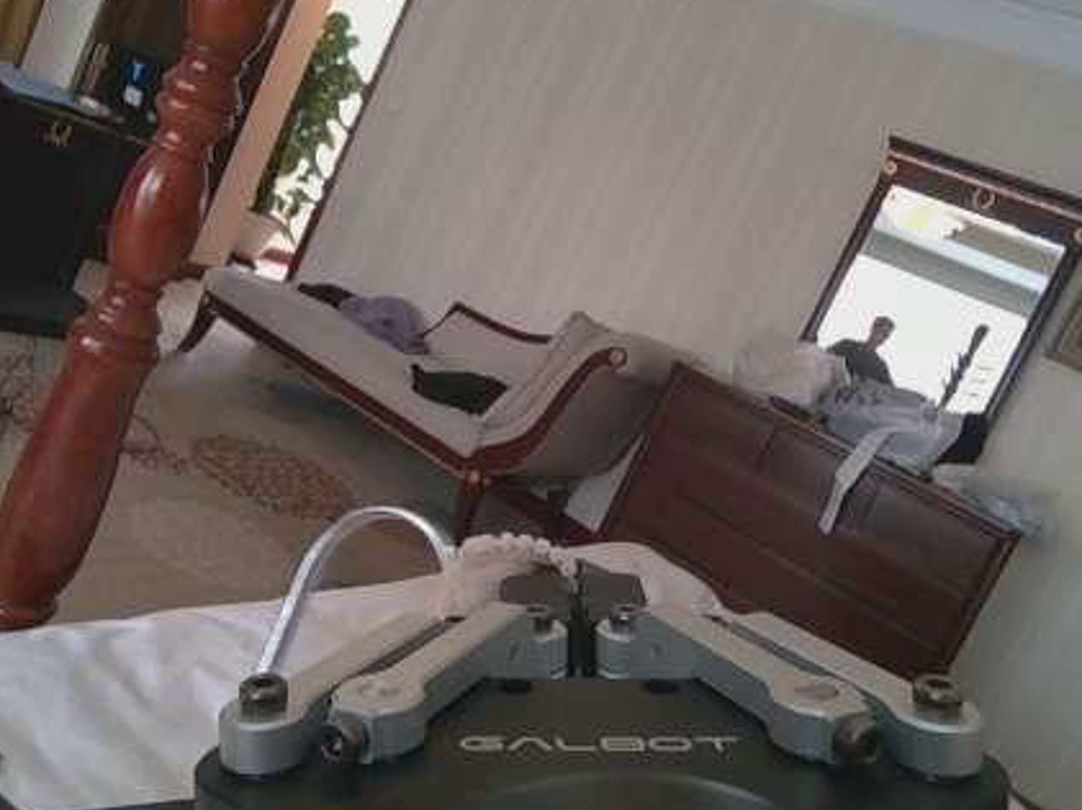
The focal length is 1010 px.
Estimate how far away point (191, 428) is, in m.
3.395
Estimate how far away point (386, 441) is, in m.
4.271
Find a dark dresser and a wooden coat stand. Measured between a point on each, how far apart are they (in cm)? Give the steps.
Dark dresser: pixel (728, 482), depth ~ 328.1 cm
Wooden coat stand: pixel (55, 495), depth ~ 100.4 cm
Gap across the image ~ 118.8 cm
Depth gap = 328.1 - 100.4 = 227.7 cm
Total distance = sqrt(gap across the image**2 + depth gap**2) = sqrt(118.8**2 + 227.7**2) = 256.8 cm
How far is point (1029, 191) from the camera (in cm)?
331.6
